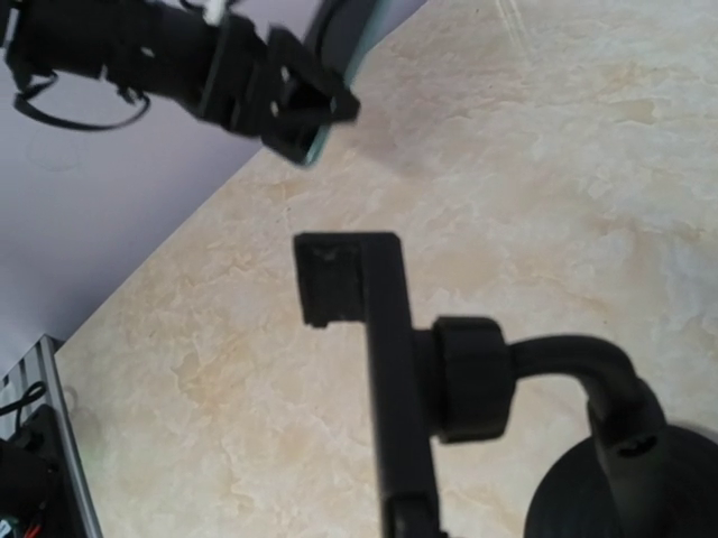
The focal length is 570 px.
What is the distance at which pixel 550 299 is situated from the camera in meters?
0.34

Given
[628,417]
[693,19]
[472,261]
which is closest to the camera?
[628,417]

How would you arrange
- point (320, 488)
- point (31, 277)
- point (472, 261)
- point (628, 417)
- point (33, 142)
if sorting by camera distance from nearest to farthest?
point (628, 417) → point (320, 488) → point (472, 261) → point (33, 142) → point (31, 277)

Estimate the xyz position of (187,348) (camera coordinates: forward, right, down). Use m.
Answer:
(0.474, -0.141, 0.067)

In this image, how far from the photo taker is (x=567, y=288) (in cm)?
33.5

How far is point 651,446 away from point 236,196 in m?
0.50

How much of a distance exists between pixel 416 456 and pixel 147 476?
1.262 feet

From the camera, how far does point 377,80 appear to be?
58.0cm

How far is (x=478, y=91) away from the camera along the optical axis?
48.8cm

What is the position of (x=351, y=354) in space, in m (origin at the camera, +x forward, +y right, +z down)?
(0.386, -0.001, 0.058)

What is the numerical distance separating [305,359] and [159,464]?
0.14m

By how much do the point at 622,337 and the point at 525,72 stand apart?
0.27 meters

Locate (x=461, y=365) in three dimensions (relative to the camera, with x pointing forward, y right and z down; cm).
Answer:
(10.1, 1.9, 1.7)

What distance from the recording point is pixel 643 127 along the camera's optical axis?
37.6cm

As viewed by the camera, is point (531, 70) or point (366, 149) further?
point (366, 149)

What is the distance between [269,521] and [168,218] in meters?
0.40

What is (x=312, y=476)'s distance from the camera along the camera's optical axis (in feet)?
1.13

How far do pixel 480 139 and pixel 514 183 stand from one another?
6.3 centimetres

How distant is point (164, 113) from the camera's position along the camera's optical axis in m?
0.58

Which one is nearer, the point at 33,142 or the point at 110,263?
the point at 33,142

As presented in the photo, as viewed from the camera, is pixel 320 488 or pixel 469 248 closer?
pixel 320 488

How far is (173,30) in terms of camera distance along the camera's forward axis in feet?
1.02

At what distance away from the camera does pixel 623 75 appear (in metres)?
0.41
